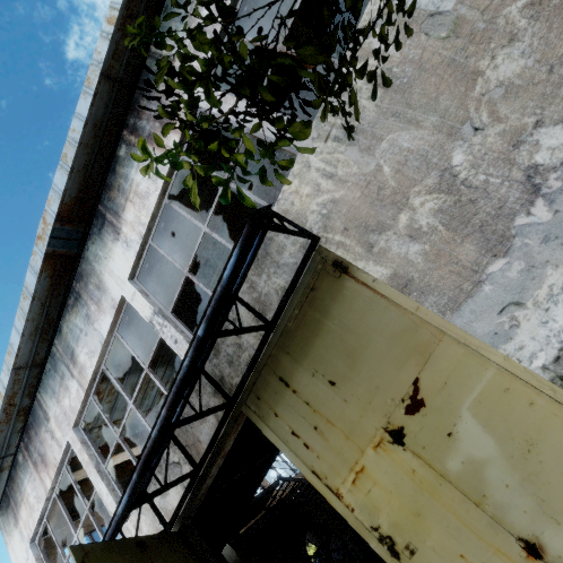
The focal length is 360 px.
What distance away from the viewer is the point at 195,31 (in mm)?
2629

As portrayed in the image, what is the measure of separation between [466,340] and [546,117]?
94.4 inches

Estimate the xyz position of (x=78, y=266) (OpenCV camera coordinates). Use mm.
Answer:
(-5007, -388, 8810)

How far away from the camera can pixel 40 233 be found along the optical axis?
8176 millimetres

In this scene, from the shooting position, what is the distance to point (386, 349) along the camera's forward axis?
14.6 feet

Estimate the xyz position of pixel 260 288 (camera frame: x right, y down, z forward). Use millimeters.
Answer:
(-326, 105, 5559)

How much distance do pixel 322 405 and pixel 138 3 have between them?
26.0 feet

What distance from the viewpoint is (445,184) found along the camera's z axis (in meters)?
4.12

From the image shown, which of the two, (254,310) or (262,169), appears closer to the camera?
(262,169)

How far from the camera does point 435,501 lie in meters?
4.14

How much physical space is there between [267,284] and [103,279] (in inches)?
177

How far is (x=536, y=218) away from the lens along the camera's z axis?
12.0 feet

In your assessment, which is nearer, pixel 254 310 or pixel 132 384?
pixel 254 310

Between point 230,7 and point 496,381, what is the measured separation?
4.17 metres

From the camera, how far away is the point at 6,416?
31.0 ft

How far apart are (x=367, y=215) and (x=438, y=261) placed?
1031 millimetres

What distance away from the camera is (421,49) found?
14.0ft

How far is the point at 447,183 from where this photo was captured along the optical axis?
411 cm

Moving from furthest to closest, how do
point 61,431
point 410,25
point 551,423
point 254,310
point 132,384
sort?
point 132,384 → point 61,431 → point 254,310 → point 410,25 → point 551,423

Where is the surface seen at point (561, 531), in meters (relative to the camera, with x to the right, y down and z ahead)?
(2.63, 2.35, 3.53)

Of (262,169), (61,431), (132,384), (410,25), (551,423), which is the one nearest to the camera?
(262,169)

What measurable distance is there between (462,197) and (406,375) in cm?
213

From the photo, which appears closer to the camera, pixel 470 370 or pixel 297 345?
pixel 470 370
